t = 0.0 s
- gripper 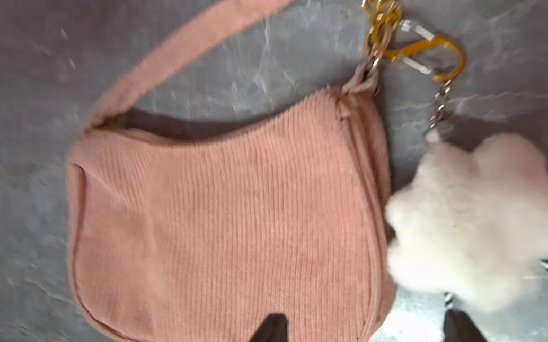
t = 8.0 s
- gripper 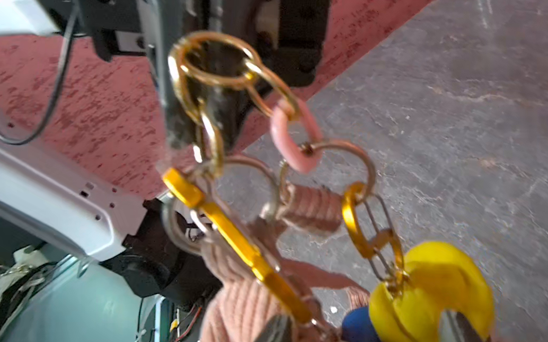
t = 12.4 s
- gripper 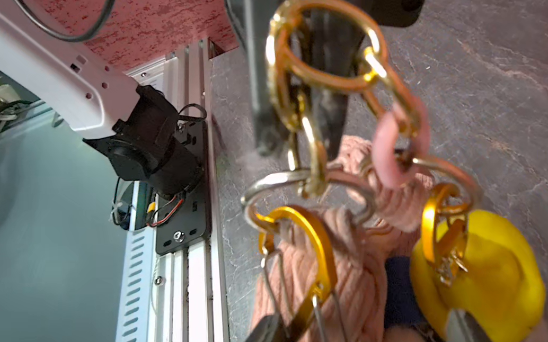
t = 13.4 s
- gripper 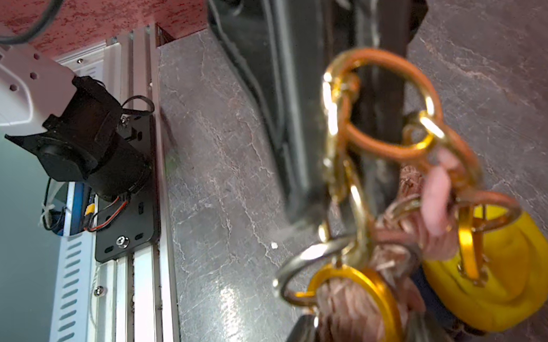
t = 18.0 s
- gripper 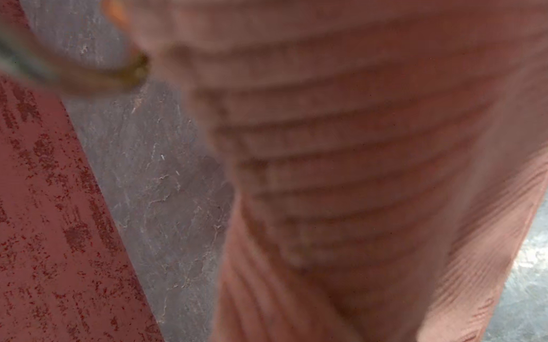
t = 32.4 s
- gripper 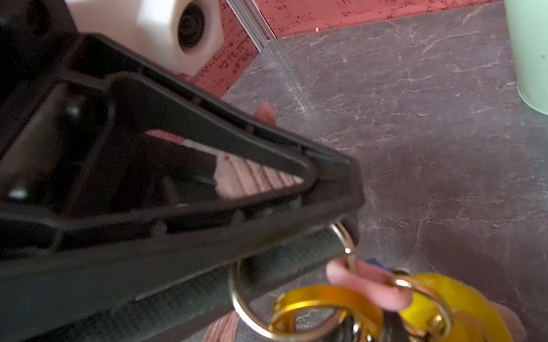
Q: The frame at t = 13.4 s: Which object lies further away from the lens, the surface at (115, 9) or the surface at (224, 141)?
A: the surface at (115, 9)
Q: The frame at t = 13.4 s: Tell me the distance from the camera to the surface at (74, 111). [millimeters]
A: approximately 401mm
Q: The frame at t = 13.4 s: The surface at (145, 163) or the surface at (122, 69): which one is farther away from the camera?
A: the surface at (122, 69)
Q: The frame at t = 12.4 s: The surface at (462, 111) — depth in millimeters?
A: approximately 416mm
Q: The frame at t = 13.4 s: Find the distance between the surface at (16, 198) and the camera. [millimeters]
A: approximately 580mm
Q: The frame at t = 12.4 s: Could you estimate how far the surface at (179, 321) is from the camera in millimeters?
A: approximately 454mm
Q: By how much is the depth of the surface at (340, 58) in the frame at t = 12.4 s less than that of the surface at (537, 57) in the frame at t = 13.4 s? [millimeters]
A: 344mm
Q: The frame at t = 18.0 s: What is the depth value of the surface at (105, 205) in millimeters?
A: approximately 694mm
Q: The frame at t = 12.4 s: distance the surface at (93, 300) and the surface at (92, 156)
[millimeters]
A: approximately 240mm
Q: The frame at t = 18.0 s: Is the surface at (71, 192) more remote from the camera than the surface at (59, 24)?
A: yes
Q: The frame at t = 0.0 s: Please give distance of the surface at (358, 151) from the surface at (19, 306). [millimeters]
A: approximately 387mm
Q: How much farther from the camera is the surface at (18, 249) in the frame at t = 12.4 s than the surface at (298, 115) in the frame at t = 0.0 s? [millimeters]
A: 428mm
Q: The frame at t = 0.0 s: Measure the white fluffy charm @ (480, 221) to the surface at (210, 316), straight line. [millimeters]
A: approximately 184mm
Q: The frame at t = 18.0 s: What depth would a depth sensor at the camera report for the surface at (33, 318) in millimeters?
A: approximately 620mm
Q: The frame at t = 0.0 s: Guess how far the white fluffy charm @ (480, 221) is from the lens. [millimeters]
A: approximately 144mm
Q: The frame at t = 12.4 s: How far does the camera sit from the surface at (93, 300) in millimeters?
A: approximately 524mm
